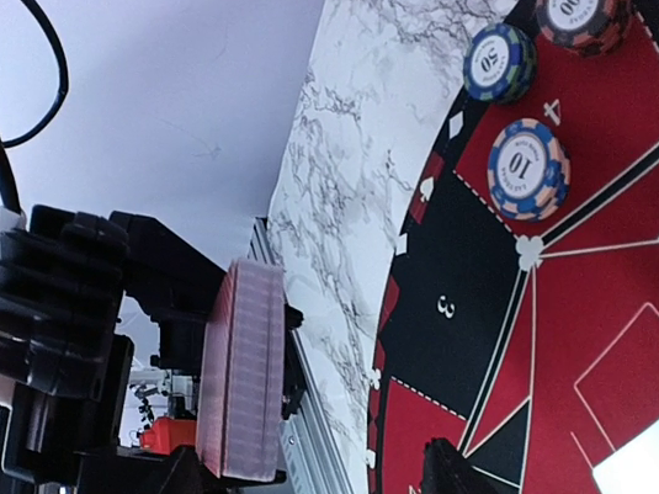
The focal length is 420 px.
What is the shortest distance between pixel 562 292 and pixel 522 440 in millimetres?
67

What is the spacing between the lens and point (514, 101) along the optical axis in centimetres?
18.3

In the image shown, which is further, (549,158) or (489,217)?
(489,217)

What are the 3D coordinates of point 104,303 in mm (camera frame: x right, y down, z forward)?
(-39, 10, 67)

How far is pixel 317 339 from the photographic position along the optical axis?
39.3cm

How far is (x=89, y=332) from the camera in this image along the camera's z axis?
63 millimetres

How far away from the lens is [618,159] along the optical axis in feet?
0.43

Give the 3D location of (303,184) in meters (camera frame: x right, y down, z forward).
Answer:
(-0.028, -0.069, 0.464)

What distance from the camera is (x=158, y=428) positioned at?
72.8 centimetres

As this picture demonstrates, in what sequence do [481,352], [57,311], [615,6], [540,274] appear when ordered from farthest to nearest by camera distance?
[481,352] → [540,274] → [615,6] → [57,311]

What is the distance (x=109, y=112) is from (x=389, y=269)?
0.45m

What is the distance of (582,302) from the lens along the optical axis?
0.14 meters

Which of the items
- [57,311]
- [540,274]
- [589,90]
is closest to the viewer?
[57,311]

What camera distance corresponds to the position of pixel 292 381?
43.4 centimetres

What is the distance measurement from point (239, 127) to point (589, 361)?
1.744ft

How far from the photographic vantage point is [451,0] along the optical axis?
0.757 feet

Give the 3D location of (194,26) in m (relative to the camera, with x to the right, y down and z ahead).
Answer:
(-0.166, -0.276, 0.463)

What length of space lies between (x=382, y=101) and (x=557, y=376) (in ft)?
0.76

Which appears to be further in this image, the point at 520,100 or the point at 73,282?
the point at 520,100

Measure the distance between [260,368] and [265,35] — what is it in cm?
49.3

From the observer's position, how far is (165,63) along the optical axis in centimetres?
48.4

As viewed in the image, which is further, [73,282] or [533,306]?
[533,306]

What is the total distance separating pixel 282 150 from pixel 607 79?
51.4cm
